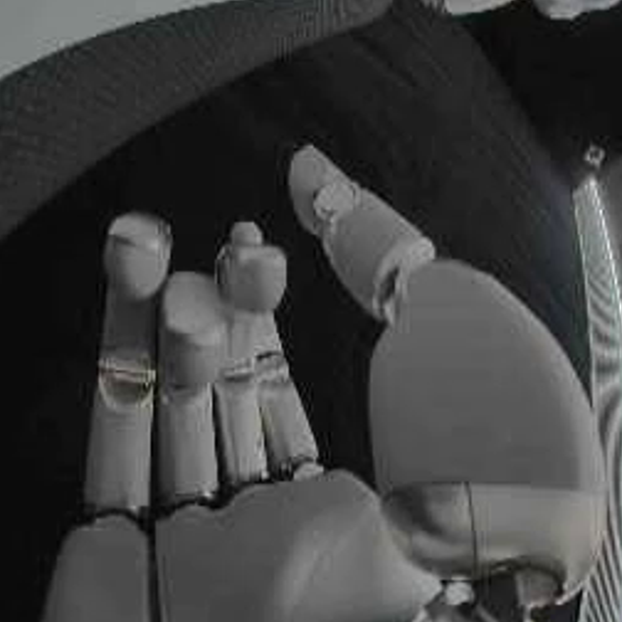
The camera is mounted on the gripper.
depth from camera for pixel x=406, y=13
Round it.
161 cm
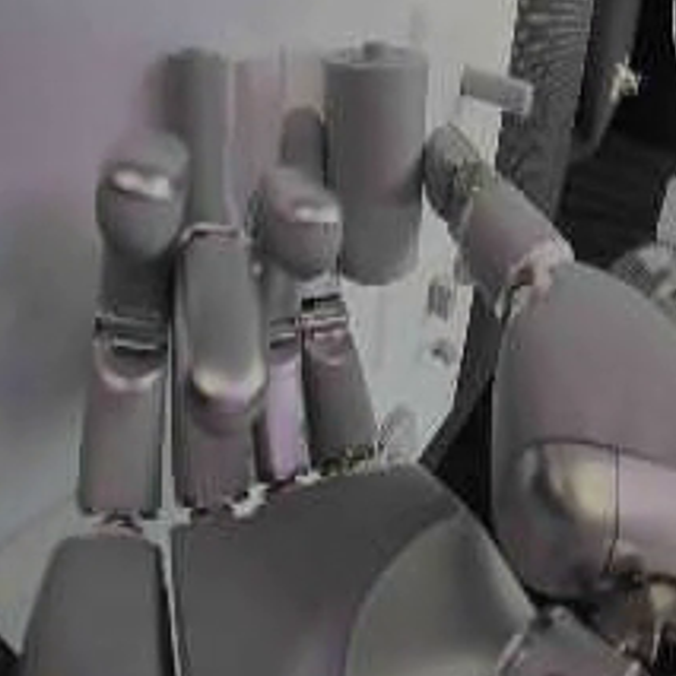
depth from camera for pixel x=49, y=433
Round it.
12 cm
